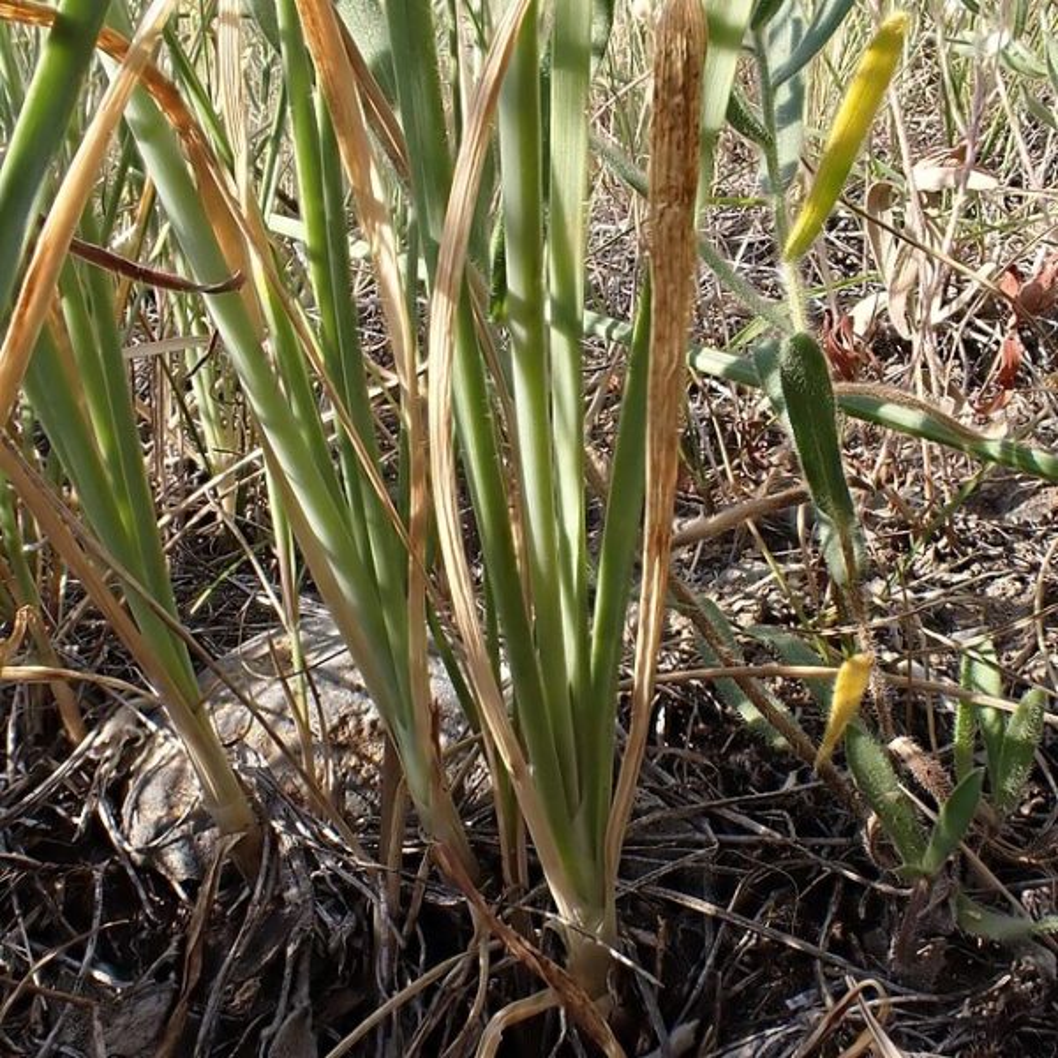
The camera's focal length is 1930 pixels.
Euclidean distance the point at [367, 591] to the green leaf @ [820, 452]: 3.2 inches.
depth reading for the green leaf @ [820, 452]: 12.4 inches.
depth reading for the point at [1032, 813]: 15.7 inches.
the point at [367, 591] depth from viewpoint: 13.2 inches.
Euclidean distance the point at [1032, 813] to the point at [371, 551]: 6.0 inches.
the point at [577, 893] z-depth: 12.8 inches.
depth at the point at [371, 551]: 13.5 inches.
